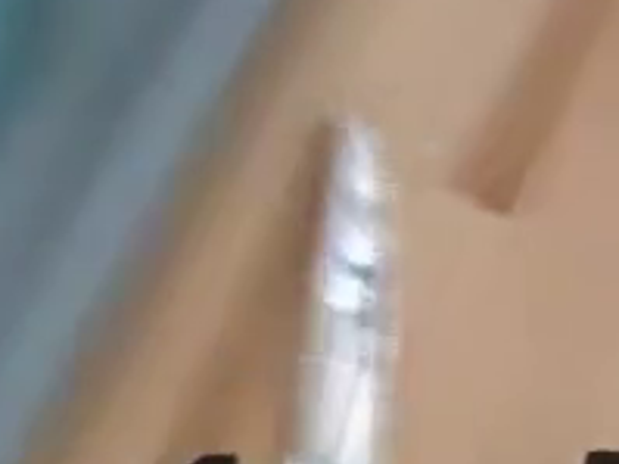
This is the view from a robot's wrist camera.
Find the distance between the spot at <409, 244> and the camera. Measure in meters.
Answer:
Approximately 0.207 meters
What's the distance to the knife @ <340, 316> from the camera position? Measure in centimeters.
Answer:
Approximately 20.2 centimeters
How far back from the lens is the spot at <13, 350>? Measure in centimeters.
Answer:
Approximately 20.0 centimeters
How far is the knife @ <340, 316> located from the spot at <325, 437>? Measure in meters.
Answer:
Approximately 0.024 meters
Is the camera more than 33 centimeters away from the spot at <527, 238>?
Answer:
No
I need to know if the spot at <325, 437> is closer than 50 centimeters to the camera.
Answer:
Yes
